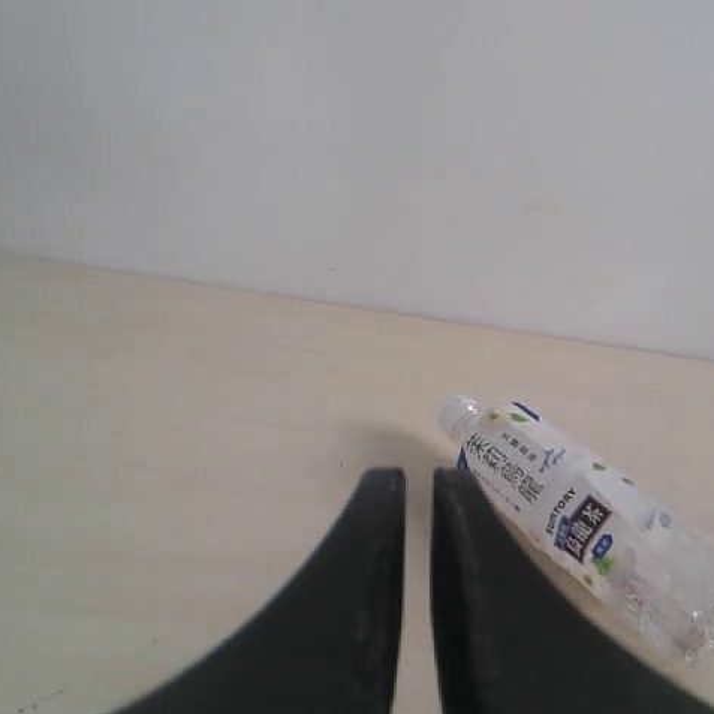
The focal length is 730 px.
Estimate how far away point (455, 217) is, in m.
0.662
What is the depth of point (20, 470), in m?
0.423
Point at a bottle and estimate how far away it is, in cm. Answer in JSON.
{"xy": [677, 584], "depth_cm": 35.7}
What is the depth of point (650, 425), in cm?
60.3
